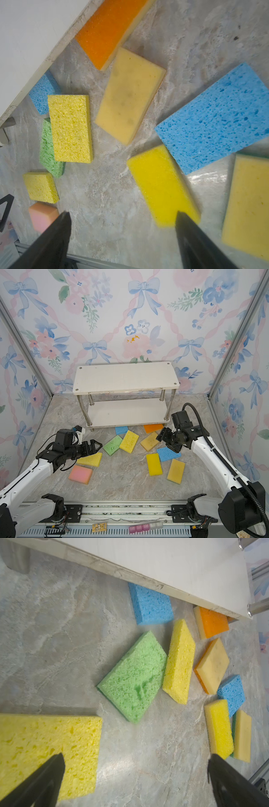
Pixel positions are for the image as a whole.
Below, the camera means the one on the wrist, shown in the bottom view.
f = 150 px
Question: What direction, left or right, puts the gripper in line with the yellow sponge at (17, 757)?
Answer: Left.

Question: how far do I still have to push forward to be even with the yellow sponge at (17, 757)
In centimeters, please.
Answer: Around 2.7 centimeters.

